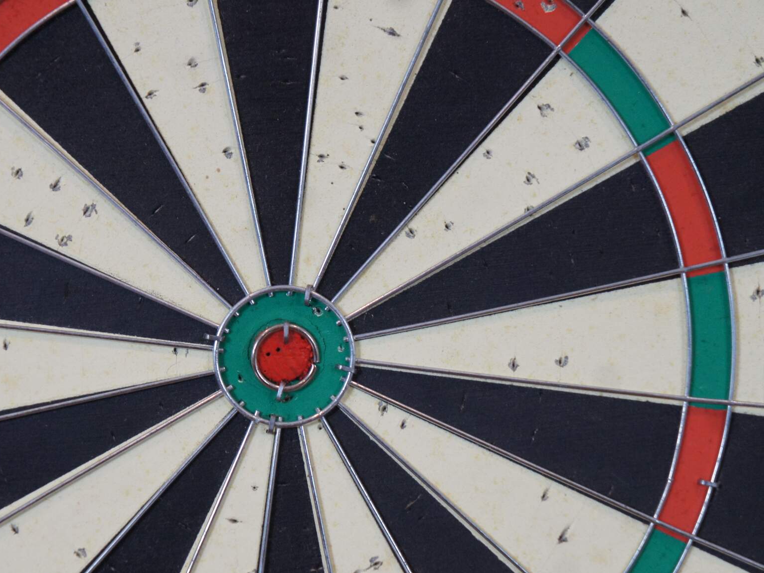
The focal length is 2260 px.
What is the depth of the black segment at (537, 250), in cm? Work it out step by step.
Opposite edges: (352, 322), (672, 242)
Physical span ≈ 7.9 cm
Span in pixels = √((672 - 352)² + (322 - 242)²) = 330 px
Distance from the camera = focal length · physical span / span in pixels = 2260 · 7.9 / 330 = 54.1 cm
